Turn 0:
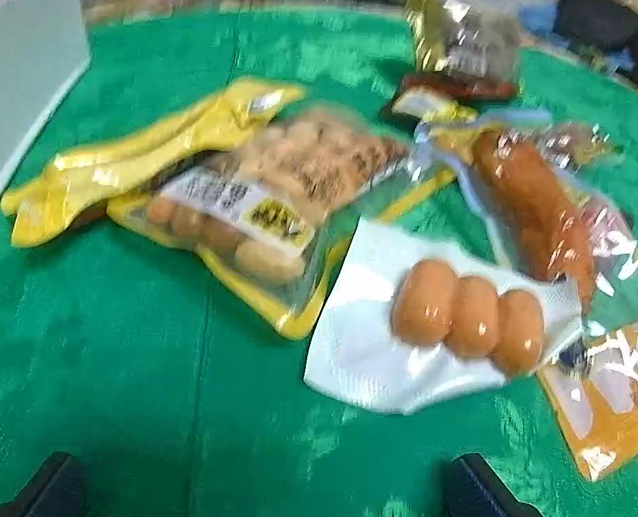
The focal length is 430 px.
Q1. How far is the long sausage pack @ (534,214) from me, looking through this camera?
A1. 0.171 meters

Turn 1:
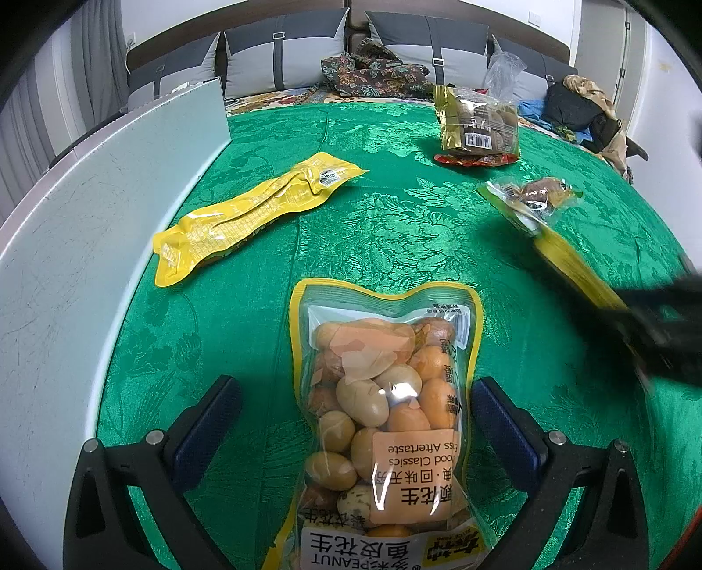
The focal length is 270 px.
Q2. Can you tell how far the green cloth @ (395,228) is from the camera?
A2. 0.176 meters

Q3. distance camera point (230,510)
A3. 0.078 meters

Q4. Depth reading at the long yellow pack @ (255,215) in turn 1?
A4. 0.159 meters

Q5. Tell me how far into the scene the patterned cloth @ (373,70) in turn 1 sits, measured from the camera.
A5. 0.692 meters

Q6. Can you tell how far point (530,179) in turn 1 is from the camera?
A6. 0.242 meters

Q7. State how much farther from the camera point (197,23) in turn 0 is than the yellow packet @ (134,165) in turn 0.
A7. 0.247 meters

